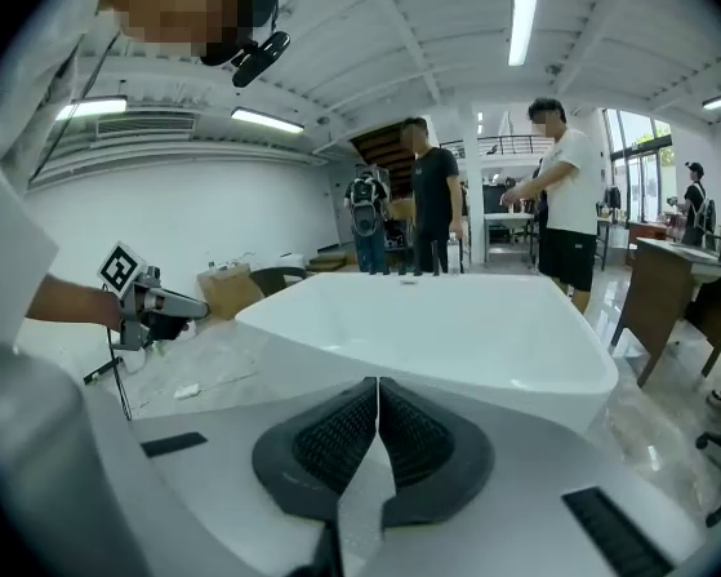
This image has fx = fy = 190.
From where the camera stands, is the spot at (337, 265) or the spot at (502, 276) closer? -> the spot at (502, 276)
How far away from the viewer does the spot at (366, 300) sit? -> around 1.22 meters
How far away from the viewer does the spot at (210, 385) sit? -> around 1.21 meters
Guess how far the spot at (208, 311) is from the lens. -> around 2.74 meters
What's the depth to the spot at (391, 266)? -> around 3.65 meters
